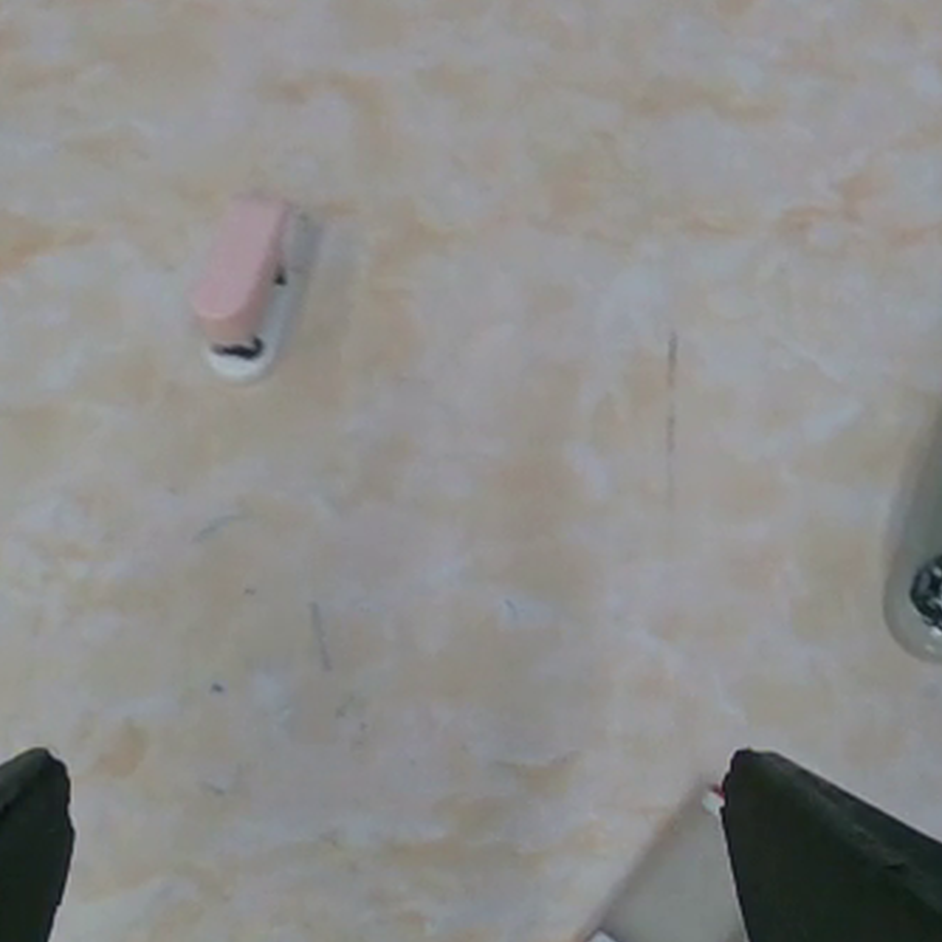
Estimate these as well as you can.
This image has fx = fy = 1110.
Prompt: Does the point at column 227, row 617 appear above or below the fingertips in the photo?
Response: above

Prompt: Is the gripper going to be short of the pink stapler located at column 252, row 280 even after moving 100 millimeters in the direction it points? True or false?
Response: true

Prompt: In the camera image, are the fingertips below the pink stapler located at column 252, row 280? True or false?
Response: true

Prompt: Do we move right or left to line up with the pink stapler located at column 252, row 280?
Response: left

